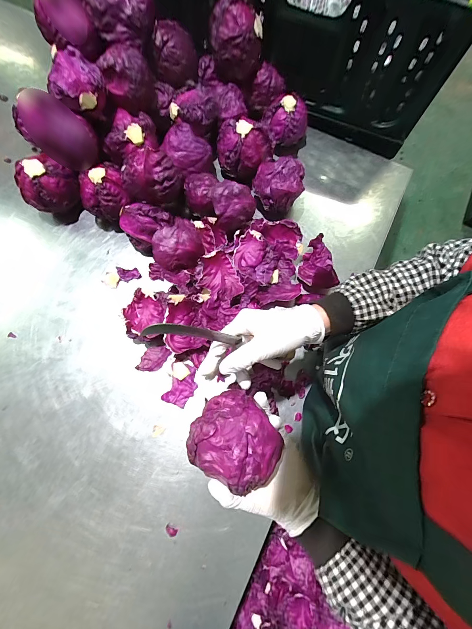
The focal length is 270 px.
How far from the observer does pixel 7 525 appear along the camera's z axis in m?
0.44

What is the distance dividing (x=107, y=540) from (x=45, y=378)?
0.29 metres

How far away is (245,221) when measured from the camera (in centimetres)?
53.7

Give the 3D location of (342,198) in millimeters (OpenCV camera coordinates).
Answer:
(248, -269, 633)

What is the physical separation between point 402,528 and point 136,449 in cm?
41.6

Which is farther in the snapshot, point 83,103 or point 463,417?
point 83,103

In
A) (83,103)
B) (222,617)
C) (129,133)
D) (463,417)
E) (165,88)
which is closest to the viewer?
(463,417)

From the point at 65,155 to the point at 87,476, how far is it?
2.042 ft

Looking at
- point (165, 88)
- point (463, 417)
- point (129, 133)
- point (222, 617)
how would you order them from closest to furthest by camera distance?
point (463, 417), point (222, 617), point (129, 133), point (165, 88)

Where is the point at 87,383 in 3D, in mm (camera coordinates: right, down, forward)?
(-273, 128, 503)

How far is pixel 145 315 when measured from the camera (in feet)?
1.67

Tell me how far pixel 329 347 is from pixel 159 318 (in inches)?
11.91

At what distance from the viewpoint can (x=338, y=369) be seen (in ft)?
1.06

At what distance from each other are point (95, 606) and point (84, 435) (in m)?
0.24

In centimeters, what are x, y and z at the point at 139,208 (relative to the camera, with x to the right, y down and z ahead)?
(-17.6, -19.3, 49.6)

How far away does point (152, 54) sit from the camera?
542mm

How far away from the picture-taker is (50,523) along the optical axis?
44.3 centimetres

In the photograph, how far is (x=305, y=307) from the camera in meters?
0.34

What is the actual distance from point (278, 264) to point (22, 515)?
623mm

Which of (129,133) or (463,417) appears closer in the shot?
(463,417)

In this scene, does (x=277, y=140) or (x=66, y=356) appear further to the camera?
(x=277, y=140)

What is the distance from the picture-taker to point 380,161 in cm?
64.3

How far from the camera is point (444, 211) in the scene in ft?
4.78
